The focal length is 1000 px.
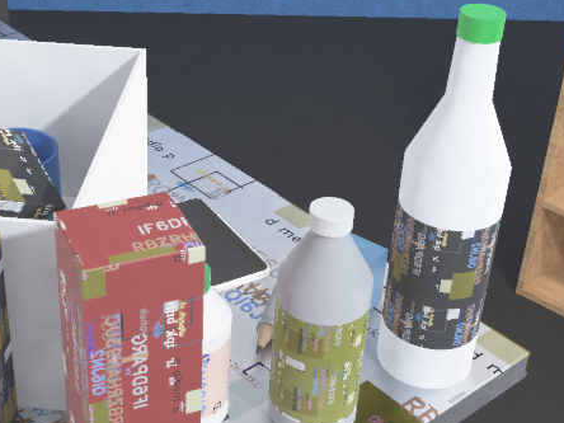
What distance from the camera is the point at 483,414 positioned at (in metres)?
2.121

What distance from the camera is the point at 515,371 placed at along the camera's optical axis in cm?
85.2

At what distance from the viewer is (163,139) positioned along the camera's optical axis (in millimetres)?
1126

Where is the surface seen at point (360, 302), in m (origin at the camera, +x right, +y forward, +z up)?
(0.053, 0.695, -0.062)

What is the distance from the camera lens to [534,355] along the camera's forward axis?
2.293 meters

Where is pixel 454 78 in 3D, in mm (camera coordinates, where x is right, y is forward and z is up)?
(118, 697, 92)

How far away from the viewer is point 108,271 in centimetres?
53.7

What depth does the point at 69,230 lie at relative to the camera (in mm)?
561

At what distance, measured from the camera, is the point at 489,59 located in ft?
2.243

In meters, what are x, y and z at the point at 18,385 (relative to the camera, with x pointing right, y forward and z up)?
(-0.199, 0.748, -0.131)

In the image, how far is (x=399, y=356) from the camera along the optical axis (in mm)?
804

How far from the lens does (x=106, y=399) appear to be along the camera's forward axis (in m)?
0.585
